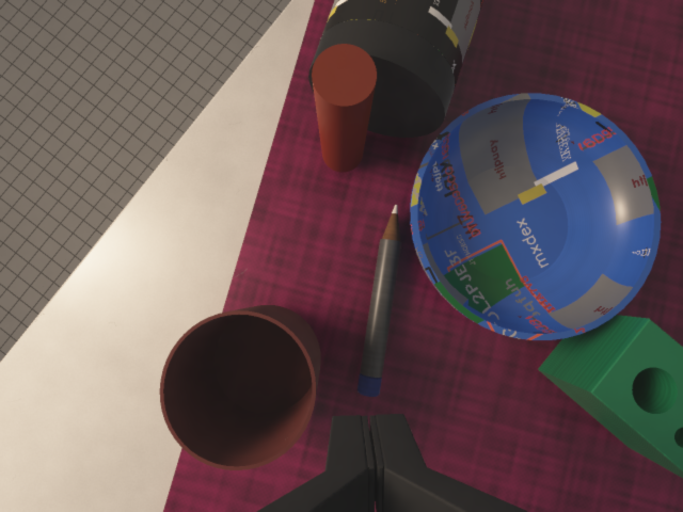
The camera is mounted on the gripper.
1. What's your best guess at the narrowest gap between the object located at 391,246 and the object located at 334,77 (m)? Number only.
0.03
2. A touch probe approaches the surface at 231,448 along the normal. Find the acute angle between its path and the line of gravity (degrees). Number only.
89
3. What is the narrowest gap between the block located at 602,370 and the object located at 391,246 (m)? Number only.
0.09
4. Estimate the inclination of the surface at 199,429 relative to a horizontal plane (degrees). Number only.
89
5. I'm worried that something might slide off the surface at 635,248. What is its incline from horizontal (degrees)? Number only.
68
